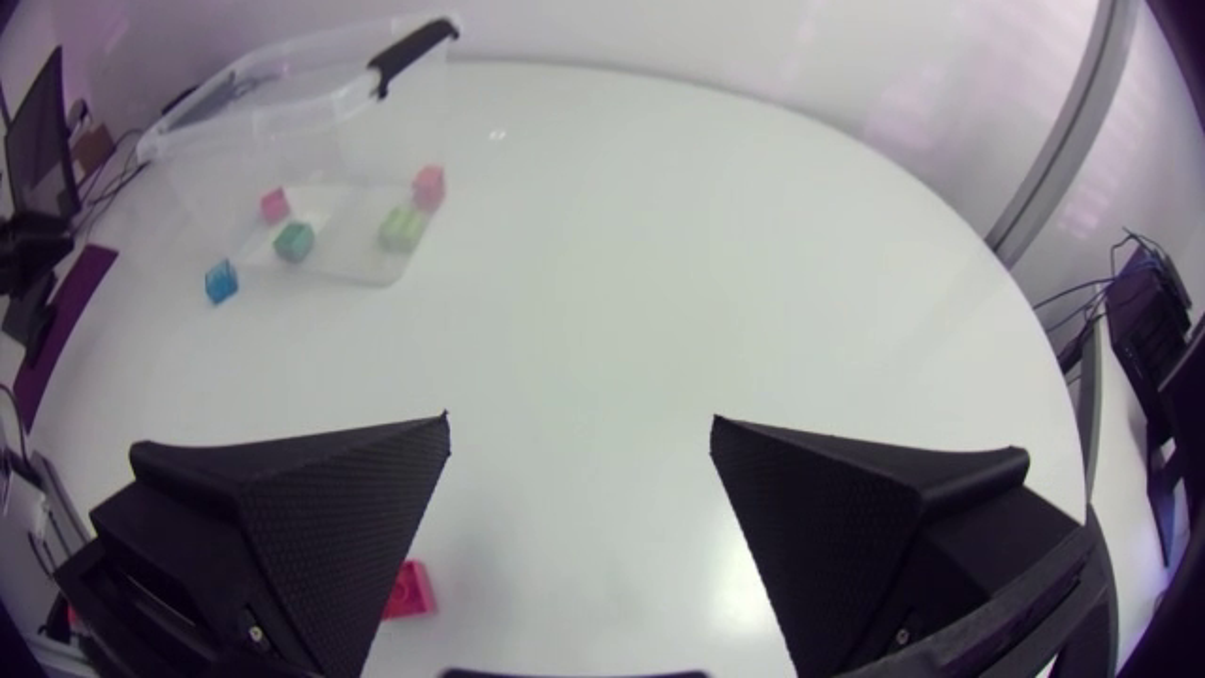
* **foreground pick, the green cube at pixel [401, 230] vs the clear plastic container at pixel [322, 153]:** clear plastic container
